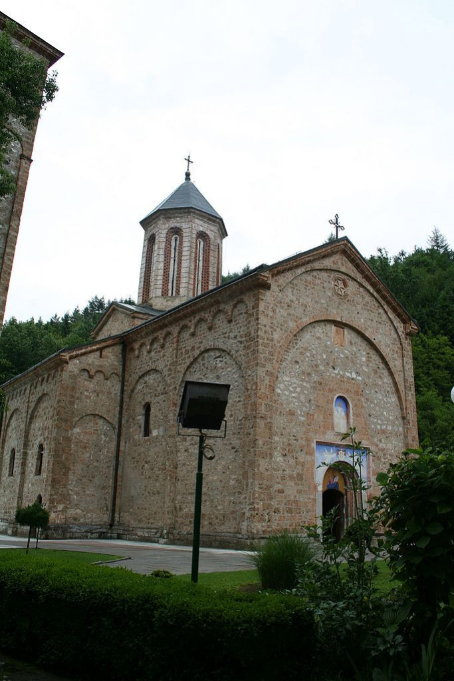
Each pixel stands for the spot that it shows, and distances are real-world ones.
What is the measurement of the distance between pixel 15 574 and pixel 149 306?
19.6 meters

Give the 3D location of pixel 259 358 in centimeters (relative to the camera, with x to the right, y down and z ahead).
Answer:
(84, 45, 1380)

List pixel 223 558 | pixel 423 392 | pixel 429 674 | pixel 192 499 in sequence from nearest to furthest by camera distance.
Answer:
pixel 429 674
pixel 223 558
pixel 192 499
pixel 423 392

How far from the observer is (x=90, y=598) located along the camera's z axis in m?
4.43

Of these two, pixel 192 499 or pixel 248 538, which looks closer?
pixel 248 538

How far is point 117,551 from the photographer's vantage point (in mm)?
12422

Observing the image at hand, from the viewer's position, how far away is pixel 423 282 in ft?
142

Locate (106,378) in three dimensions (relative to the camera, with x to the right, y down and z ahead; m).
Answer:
(-4.41, 1.39, 19.50)

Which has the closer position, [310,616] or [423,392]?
[310,616]

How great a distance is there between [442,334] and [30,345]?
96.2 feet

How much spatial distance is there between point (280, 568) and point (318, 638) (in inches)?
108

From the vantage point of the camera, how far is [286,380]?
14.4 metres

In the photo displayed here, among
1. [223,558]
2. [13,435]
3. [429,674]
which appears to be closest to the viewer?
[429,674]

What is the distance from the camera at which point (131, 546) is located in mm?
14250

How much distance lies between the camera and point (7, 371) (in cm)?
3806

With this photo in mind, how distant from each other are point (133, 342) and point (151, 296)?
5.32 m

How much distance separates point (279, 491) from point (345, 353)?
5029 mm

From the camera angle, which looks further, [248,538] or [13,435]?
[13,435]

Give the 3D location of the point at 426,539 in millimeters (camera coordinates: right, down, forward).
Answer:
(1385, 1383, 3719)

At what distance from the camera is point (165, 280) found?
80.2 feet

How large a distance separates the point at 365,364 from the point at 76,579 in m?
13.4

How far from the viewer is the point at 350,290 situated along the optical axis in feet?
55.9

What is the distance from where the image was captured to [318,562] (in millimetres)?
5453
